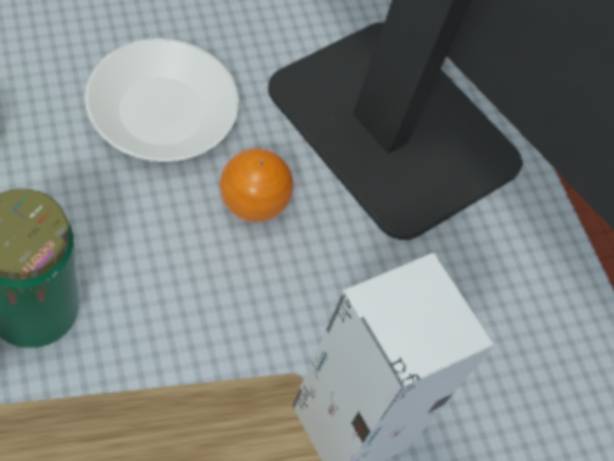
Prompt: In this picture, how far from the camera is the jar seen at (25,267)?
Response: 0.678 m

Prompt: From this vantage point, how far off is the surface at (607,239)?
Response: 2.029 m

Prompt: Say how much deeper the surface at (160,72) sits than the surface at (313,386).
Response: 0.207 m

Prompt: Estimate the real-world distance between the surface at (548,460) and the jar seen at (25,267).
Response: 0.449 m

